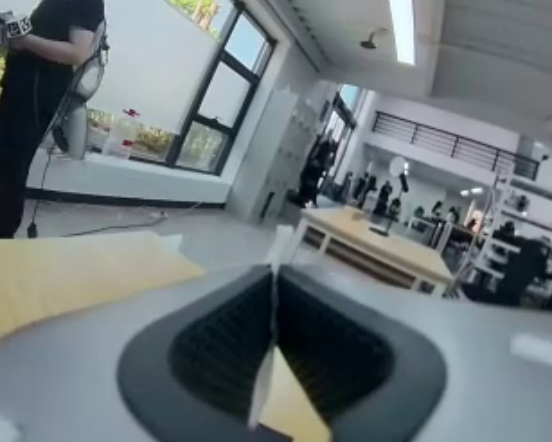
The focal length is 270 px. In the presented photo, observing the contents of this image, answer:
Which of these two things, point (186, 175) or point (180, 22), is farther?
point (186, 175)

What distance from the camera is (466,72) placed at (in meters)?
2.695

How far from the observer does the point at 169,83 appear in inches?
96.15

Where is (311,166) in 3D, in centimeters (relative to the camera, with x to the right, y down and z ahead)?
(65.3, -96.1, 479.9)

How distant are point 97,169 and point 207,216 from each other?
1510 mm

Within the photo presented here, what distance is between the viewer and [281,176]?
389.1cm

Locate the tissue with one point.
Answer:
(263, 362)

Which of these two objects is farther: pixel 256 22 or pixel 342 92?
pixel 342 92

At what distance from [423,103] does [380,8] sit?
188.5 centimetres

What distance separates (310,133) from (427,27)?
225.2 cm

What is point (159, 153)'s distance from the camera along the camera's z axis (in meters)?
2.833

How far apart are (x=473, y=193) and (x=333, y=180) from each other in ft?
9.847

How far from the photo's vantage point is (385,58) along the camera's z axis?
3.251 metres

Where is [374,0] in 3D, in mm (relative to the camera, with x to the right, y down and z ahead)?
(1062, -2142, 2045)

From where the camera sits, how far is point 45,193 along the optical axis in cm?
174.1

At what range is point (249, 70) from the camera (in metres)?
3.232

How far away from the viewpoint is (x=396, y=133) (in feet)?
16.858
